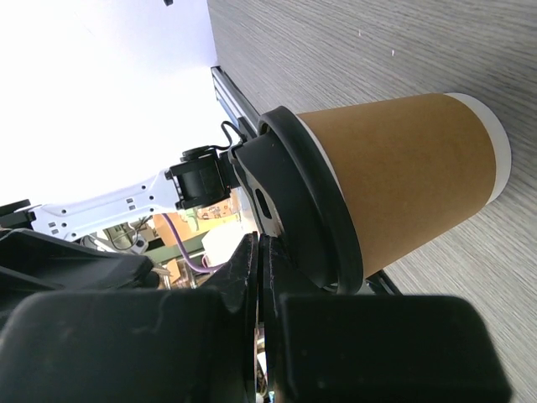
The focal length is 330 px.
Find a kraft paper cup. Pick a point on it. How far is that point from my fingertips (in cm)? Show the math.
Where the fingertips would meet: pixel (263, 241), depth ≈ 14.9 cm
Kraft paper cup: pixel (418, 163), depth ≈ 11.9 cm
Ahead = object depth - fingertip depth = 11.9 - 14.9 = -3.0 cm
Right of the fingertips ≈ 5.7 cm
Down from the fingertips ≈ -3.2 cm
Distance = √(ahead² + right² + down²) = √((-3.0)² + 5.7² + (-3.2)²) = 7.2 cm
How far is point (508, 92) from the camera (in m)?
0.135
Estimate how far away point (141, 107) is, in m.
0.735
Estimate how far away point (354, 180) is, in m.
0.109
